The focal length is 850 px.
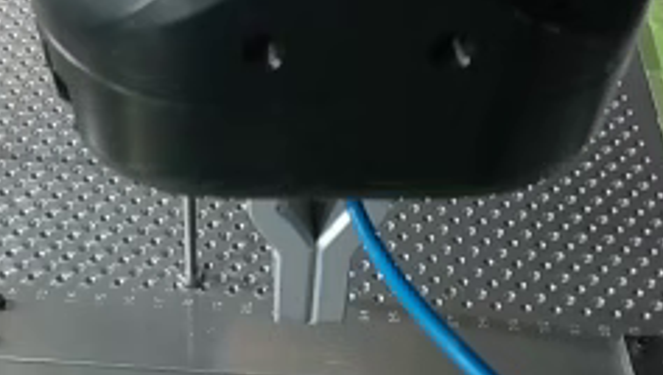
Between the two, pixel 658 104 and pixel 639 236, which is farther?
pixel 658 104

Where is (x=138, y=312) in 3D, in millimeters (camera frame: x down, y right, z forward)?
(83, -129, 557)

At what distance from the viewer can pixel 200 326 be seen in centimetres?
55.4

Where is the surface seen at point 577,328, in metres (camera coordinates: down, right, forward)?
(0.096, 0.164, 0.588)

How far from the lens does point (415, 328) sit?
57.3cm

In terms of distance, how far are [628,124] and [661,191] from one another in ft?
0.27

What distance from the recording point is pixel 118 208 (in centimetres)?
62.4

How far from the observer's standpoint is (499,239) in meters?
0.64

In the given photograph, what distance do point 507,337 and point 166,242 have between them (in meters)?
0.24

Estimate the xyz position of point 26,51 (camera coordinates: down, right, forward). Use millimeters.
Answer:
(-123, -274, 753)

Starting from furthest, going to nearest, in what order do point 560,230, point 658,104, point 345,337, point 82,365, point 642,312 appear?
1. point 658,104
2. point 560,230
3. point 642,312
4. point 345,337
5. point 82,365

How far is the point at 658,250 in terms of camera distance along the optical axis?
65.1cm

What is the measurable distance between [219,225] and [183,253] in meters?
0.04

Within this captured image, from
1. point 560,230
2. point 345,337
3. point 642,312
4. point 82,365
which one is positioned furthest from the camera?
point 560,230

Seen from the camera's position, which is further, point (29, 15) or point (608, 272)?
point (29, 15)

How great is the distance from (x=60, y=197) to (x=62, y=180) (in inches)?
0.74

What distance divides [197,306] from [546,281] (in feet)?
0.81

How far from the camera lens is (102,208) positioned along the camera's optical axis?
2.042ft

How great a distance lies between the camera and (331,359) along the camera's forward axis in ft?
1.80

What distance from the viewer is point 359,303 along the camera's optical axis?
0.58 m

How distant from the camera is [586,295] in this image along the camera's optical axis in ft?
2.00

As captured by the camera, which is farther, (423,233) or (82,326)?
(423,233)

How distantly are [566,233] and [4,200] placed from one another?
16.54 inches
